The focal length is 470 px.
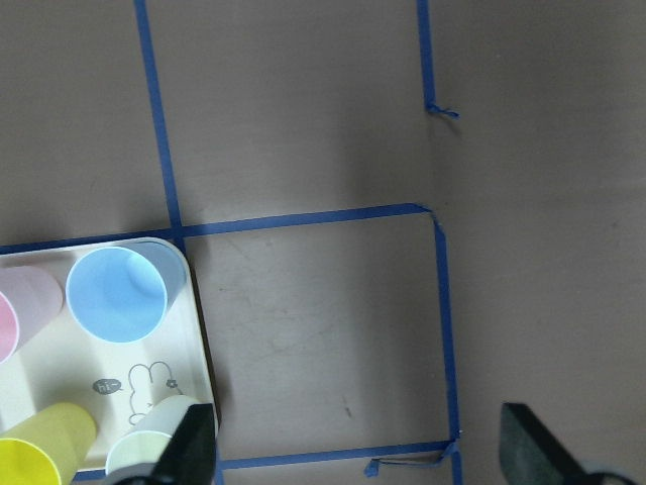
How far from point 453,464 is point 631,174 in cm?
32.4

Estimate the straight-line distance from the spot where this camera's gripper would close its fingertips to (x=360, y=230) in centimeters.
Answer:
28.0

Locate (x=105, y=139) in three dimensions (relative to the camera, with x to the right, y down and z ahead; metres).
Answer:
(-0.197, -0.094, 0.419)

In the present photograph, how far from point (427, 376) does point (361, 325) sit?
3.24 inches

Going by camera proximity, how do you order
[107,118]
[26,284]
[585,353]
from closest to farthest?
[26,284]
[107,118]
[585,353]

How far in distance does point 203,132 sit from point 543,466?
0.376 m

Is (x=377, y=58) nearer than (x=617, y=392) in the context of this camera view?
Yes

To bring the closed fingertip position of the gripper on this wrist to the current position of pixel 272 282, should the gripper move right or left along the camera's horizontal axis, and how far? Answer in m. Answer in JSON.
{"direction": "left", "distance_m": 0.063}

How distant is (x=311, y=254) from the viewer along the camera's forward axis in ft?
1.427

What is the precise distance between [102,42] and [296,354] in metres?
0.329

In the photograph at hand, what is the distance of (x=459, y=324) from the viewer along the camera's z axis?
0.446 meters

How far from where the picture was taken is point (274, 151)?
0.419m

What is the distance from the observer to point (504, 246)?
0.433m

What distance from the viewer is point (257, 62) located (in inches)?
16.03

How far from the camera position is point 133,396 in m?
0.459

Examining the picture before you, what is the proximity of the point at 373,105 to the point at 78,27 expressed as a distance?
265mm

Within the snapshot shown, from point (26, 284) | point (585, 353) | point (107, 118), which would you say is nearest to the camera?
point (26, 284)

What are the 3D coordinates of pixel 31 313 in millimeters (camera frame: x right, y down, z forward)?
(-240, 56, 381)

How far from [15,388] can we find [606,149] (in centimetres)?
60.1

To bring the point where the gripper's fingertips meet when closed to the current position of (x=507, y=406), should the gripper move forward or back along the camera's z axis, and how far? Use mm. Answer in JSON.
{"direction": "back", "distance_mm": 18}

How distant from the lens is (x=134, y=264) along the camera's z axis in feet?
1.430

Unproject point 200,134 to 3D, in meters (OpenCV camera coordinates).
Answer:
(-0.112, -0.098, 0.418)

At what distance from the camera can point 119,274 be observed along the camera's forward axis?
0.422 meters

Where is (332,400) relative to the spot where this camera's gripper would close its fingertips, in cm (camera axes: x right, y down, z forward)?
(-0.6, 9.6, 29.9)

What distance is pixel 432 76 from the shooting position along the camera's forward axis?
0.408 meters

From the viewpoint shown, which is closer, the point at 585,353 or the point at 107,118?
the point at 107,118
